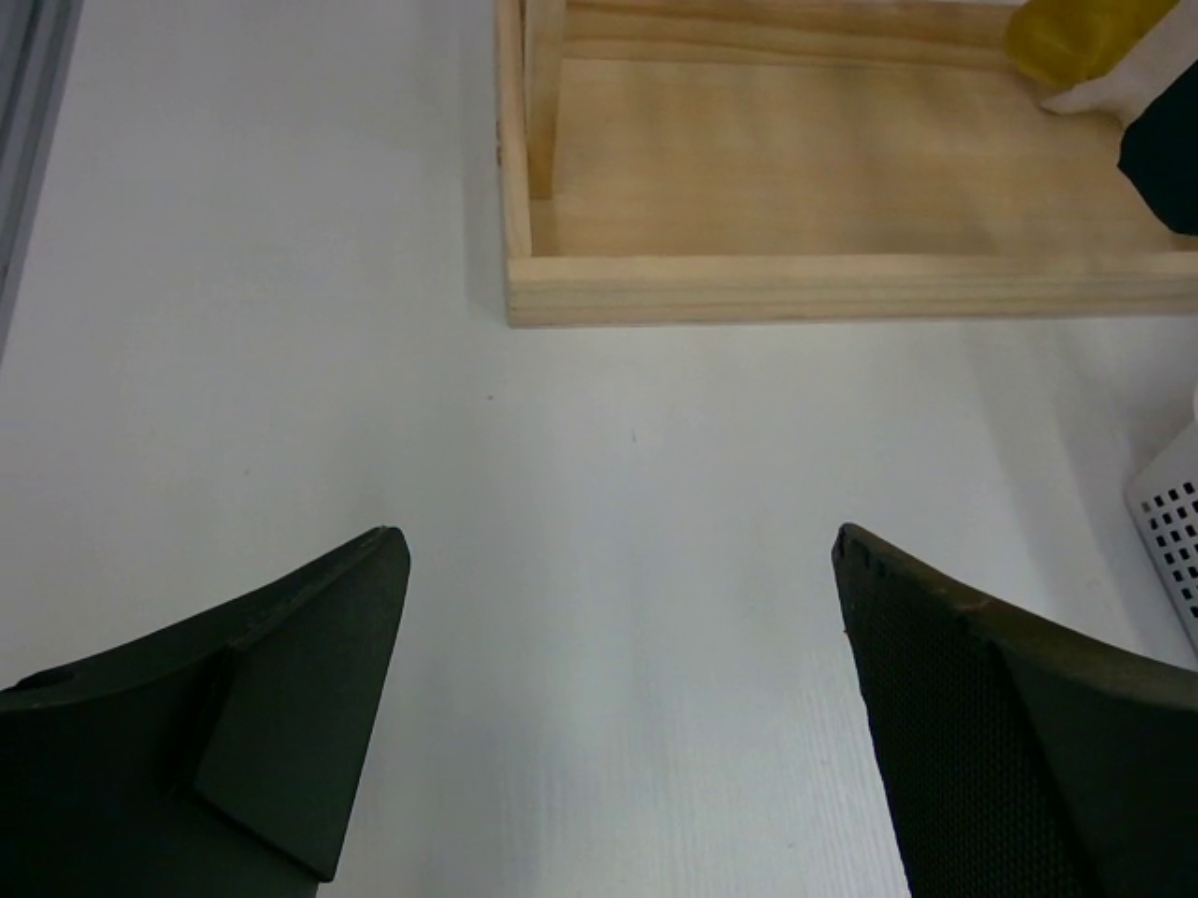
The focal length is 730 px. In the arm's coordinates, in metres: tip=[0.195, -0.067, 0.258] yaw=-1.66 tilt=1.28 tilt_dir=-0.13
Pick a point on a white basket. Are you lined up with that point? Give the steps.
White basket: pixel (1163, 496)
Spot straight below the gripper: (557, 676)
Gap right in the image ≈ 0.339 m
Gap up in the image ≈ 0.098 m
Image right, in the arm's axes = (cos(yaw), sin(yaw)) = (cos(-1.66), sin(-1.66)) = (-0.089, -0.996)
Image up, in the arm's axes = (-sin(yaw), cos(yaw)) = (0.996, -0.089)
Move = gap right × image right + gap up × image up = 0.339 × (-0.089, -0.996) + 0.098 × (0.996, -0.089) = (0.067, -0.346) m
Goal = tip + move = (0.195, -0.067) + (0.067, -0.346) = (0.262, -0.413) m
Length of the move = √(0.067² + (-0.346)²) = 0.352 m
Lined up (within 0.02 m)? 0.352 ≥ 0.02, so no
